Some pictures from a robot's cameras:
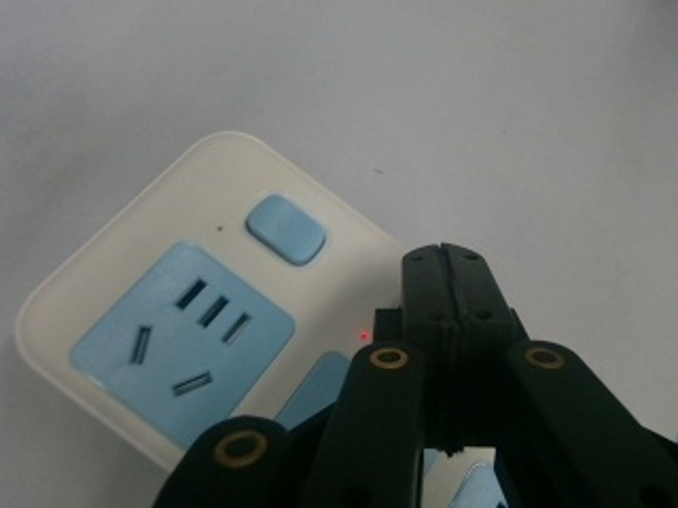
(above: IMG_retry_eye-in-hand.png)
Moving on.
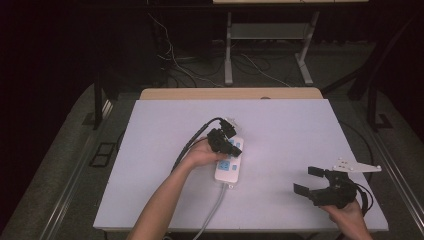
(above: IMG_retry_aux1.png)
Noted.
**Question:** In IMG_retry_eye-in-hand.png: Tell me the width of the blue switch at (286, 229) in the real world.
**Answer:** Around 0.012 m

